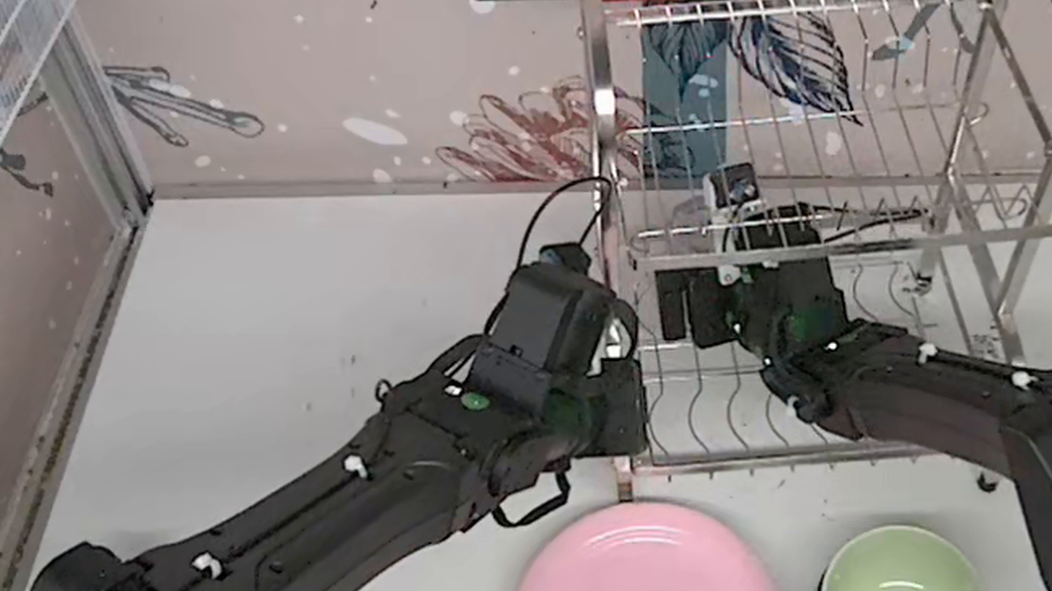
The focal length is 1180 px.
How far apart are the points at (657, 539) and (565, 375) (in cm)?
28.3
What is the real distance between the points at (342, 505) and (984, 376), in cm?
37.1
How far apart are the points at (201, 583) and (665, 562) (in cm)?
49.0
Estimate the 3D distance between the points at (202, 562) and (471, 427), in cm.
17.4
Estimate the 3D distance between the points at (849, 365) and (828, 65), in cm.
48.8
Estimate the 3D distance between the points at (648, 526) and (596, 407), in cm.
20.1
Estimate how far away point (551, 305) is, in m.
0.686
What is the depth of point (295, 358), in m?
1.099
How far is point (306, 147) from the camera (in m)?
1.248
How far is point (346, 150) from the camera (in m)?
1.245
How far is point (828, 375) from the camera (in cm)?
79.3
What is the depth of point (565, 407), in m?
0.740
